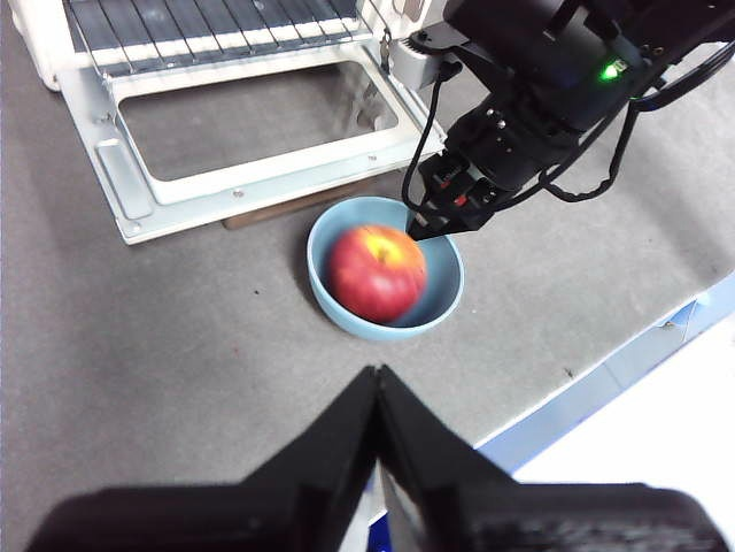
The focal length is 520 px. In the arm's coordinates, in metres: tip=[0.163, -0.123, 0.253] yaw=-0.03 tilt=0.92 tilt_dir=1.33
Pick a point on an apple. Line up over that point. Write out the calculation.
Apple: pixel (376, 261)
Spot straight below the gripper: (275, 509)
Gap right in the picture ≈ 0.048 m
Gap up in the picture ≈ 0.155 m
Picture right, in the arm's axes = (cos(yaw), sin(yaw)) = (cos(-0.03), sin(-0.03)) = (1.000, -0.030)
Picture up, in the arm's axes = (-sin(yaw), cos(yaw)) = (0.030, 1.000)
Move = gap right × picture right + gap up × picture up = 0.048 × (1.000, -0.030) + 0.155 × (0.030, 1.000) = (0.053, 0.154) m
Goal = tip + move = (0.163, -0.123) + (0.053, 0.154) = (0.216, 0.031) m
Length of the move = √(0.053² + 0.154²) = 0.163 m
Lined up to begin with (within 0.02 m)? 0.163 ≥ 0.02, so no
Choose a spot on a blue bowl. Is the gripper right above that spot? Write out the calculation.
Blue bowl: pixel (445, 270)
Spot straight below the gripper: (275, 509)
Gap right in the picture ≈ 0.110 m
Gap up in the picture ≈ 0.168 m
Picture right, in the arm's axes = (cos(yaw), sin(yaw)) = (cos(-0.03), sin(-0.03)) = (1.000, -0.030)
Picture up, in the arm's axes = (-sin(yaw), cos(yaw)) = (0.030, 1.000)
Move = gap right × picture right + gap up × picture up = 0.110 × (1.000, -0.030) + 0.168 × (0.030, 1.000) = (0.115, 0.165) m
Goal = tip + move = (0.163, -0.123) + (0.115, 0.165) = (0.278, 0.042) m
Length of the move = √(0.115² + 0.165²) = 0.201 m
Lined up (within 0.02 m)? 0.201 ≥ 0.02, so no
